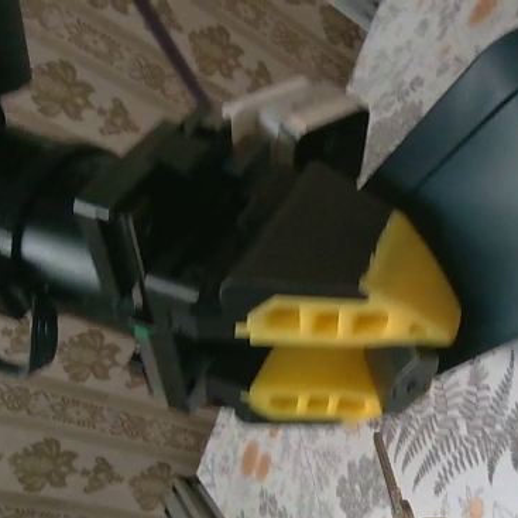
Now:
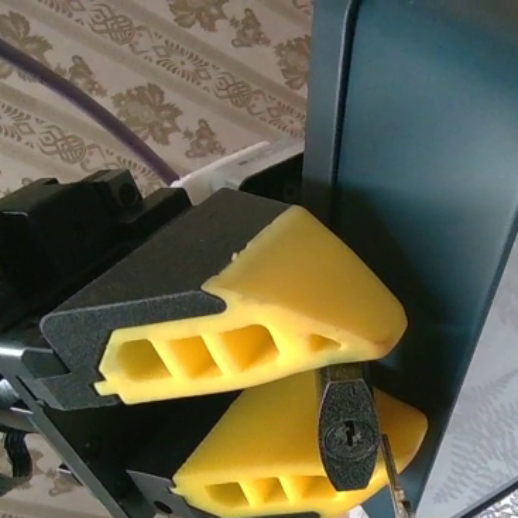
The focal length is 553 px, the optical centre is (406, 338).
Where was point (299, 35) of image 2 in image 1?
[212, 25]
